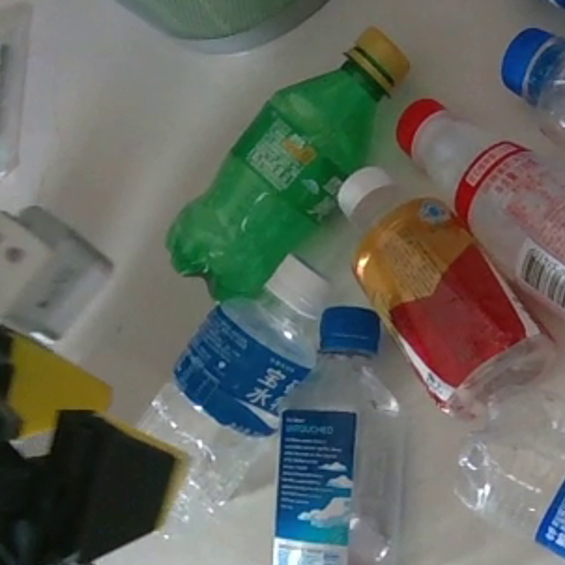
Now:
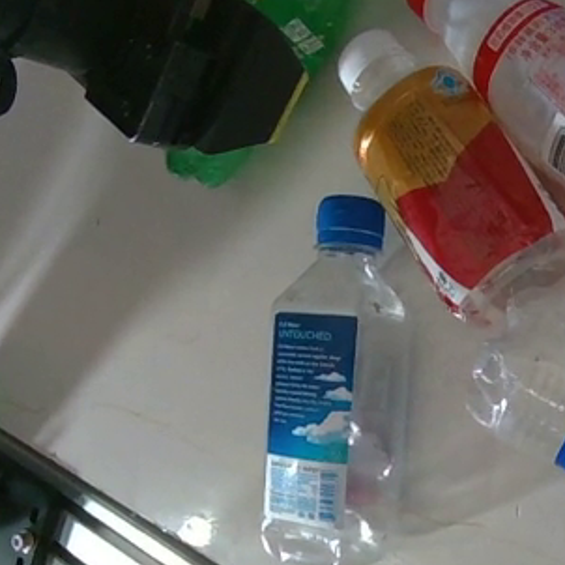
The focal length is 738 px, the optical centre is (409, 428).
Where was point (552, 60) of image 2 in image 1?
[521, 195]
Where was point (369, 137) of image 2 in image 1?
[366, 257]
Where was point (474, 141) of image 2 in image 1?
[456, 260]
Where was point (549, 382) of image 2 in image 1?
[526, 468]
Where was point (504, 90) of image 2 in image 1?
[481, 218]
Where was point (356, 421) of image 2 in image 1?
[356, 507]
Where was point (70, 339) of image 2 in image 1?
hidden
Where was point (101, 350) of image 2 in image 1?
hidden
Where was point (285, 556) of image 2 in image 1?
out of view
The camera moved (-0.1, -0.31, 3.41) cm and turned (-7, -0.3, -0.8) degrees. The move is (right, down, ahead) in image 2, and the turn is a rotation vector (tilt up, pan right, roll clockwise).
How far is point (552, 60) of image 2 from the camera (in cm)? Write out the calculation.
Same point in image 1: (521, 195)
Lens distortion: small
Corrected for the turn = (521, 195) rotated by (7, 0.3, 0.8) degrees = (534, 93)
Shift in y = 93 - 60 = 33 px
Pixels from centre = 93 - 428 = -335 px
Depth = (focal length · move down - pixels from centre · move ahead) / shift = (738 · (-0.31) - (-335) · 3.41) / 33 = (-228.78 - (-1142.35)) / 33 = 913.57 / 33 = 27.7 cm
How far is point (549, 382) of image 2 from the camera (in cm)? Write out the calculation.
Same point in image 1: (526, 468)
Lens distortion: small
Corrected for the turn = (526, 468) rotated by (7, 0.3, 0.8) degrees = (530, 379)
Shift in x = 530 - 549 = -19 px
Pixels from centre = 530 - 409 = 121 px
Depth = (focal length · move right - pixels from centre · move ahead) / shift = (738 · (-0.1) - 121 · 3.41) / (-19) = (-73.8 - 412.61) / (-19) = -486.41 / (-19) = 25.6 cm
